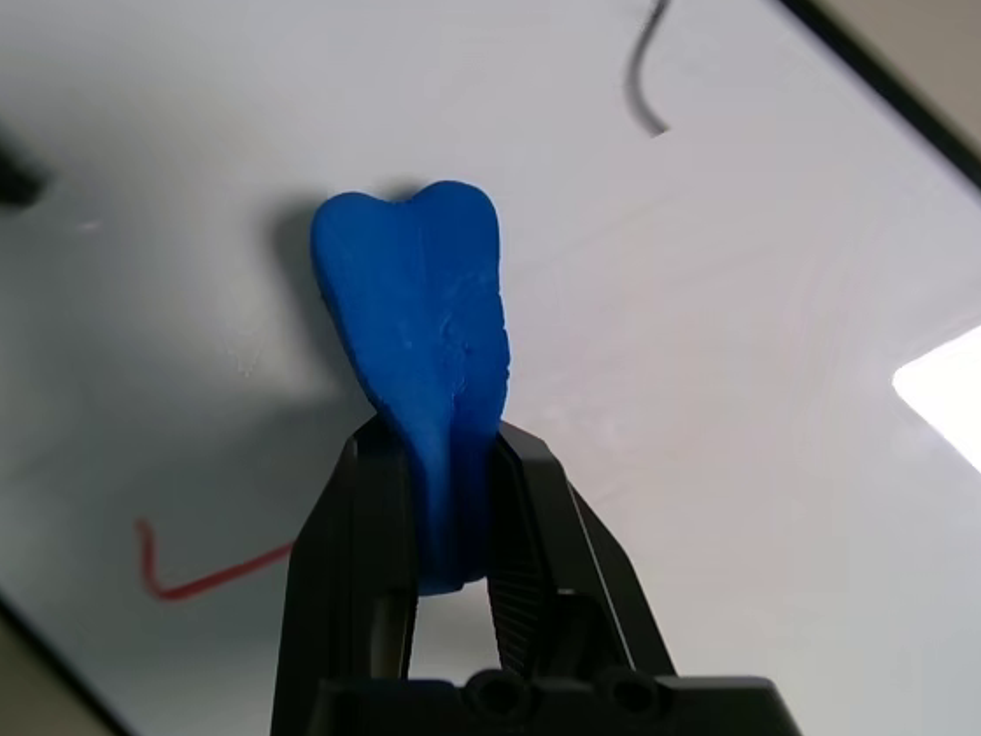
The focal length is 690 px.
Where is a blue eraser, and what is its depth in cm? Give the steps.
Position in the image: (407, 272)
Opposite edges: (401, 203), (446, 591)
Apparent span = √((446 − 401)² + (591 − 203)²) = 391 px
Physical span ≈ 7.5 cm
Depth = focal length × physical span ÷ apparent span = 690 × 7.5 ÷ 391 = 13.2 cm
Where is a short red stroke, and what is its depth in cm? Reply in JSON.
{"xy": [188, 589], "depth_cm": 17.4}
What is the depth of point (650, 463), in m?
0.176
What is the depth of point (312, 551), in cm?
9.4
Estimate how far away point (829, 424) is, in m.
0.177
